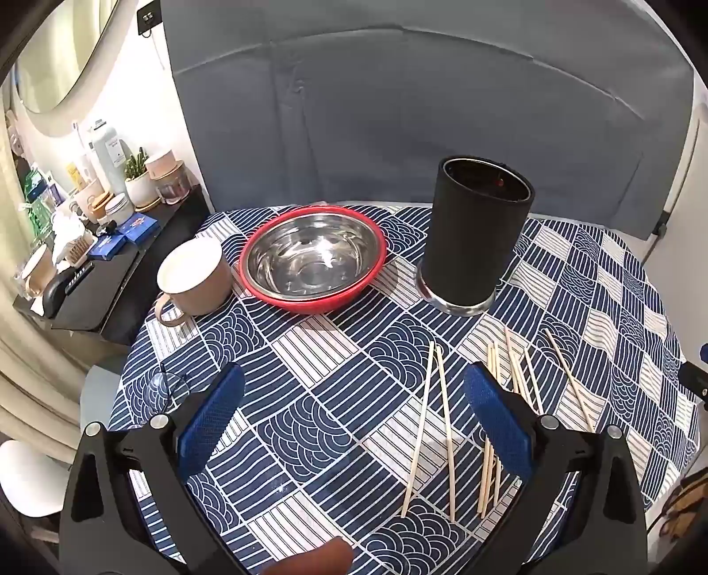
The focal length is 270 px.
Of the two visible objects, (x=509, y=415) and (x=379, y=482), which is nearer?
(x=509, y=415)

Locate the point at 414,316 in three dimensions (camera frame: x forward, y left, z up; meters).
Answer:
(0.325, -0.075, -0.033)

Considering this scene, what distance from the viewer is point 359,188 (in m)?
0.467

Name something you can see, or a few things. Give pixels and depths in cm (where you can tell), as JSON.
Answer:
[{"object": "small potted plant", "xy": [136, 175], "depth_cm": 37.6}, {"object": "grey fabric backdrop", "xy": [398, 110], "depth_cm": 35.2}, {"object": "dark wall socket", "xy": [146, 19]}, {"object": "black side shelf", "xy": [110, 283]}]

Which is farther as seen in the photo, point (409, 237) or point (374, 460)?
point (409, 237)

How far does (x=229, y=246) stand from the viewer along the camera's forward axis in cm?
42.8

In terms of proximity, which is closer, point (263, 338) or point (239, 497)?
point (239, 497)

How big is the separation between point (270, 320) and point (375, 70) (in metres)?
0.383

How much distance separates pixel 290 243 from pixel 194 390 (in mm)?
235

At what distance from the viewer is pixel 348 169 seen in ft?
1.436

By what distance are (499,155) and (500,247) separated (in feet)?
0.837

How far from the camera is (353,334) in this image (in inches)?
12.45

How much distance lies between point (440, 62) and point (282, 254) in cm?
37.3

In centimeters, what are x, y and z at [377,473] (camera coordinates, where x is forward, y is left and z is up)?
(21.1, -2.3, -17.2)

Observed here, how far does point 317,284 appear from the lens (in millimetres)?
351

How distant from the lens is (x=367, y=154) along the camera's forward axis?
1.361ft

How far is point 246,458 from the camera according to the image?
216 mm

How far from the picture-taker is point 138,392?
25.4 centimetres
